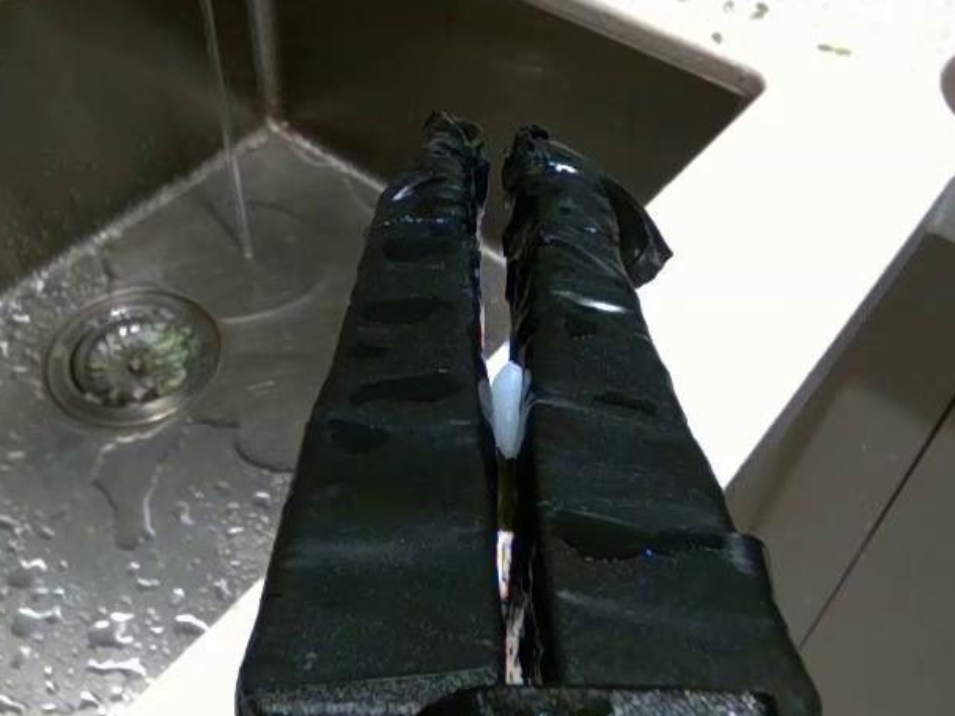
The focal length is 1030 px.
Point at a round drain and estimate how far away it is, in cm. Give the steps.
Position in the image: (134, 351)
Endpoints: (47, 357), (217, 357)
Apparent size = 217 - 47 = 170 px
Actual size ~ 11.4 cm
Depth = focal length * actual size / apparent size = 1030 * 11.4 / 170 = 69.1 cm
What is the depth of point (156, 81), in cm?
73.7
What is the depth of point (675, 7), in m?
0.590
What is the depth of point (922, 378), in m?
0.569
